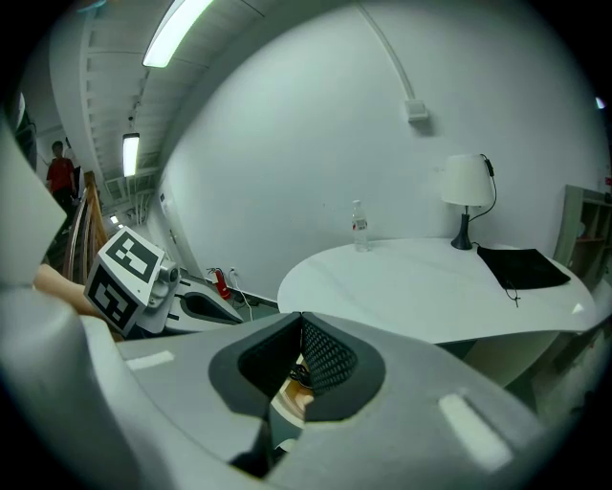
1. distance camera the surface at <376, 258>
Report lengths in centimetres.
54.6 centimetres or so.
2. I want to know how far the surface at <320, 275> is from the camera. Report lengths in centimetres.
It's roughly 53.9 centimetres from the lens.
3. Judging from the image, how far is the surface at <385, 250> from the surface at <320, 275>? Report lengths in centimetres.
Straight line: 31.2 centimetres.
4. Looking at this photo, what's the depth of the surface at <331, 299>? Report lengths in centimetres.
40.8 centimetres or so.
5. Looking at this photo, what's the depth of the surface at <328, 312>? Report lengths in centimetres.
Around 36.1 centimetres.
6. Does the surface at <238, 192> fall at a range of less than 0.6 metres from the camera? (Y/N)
N
